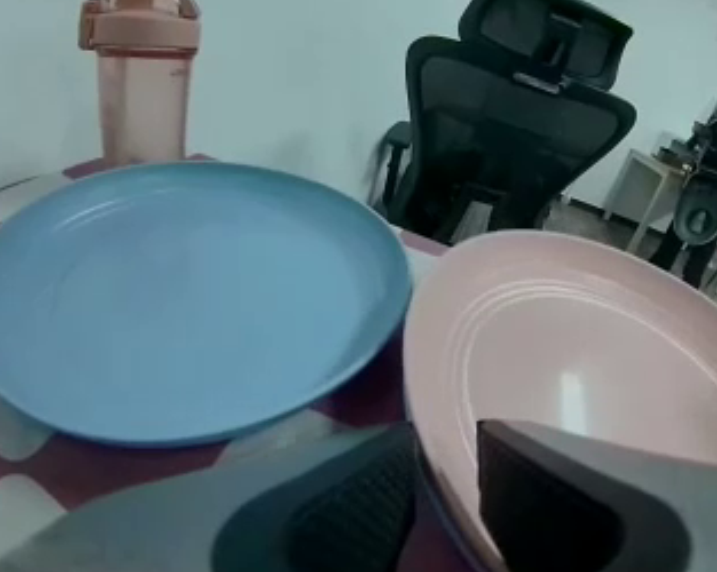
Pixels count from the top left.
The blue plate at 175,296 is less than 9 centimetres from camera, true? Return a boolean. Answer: False
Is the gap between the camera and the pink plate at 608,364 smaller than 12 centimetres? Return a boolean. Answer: False
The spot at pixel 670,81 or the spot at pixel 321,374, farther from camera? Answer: The spot at pixel 670,81
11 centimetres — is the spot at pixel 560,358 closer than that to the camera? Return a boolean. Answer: False
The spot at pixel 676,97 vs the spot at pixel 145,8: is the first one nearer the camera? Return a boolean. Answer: False
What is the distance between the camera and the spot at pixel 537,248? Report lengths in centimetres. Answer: About 18.6 centimetres
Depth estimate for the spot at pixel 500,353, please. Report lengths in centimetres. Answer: About 15.6 centimetres
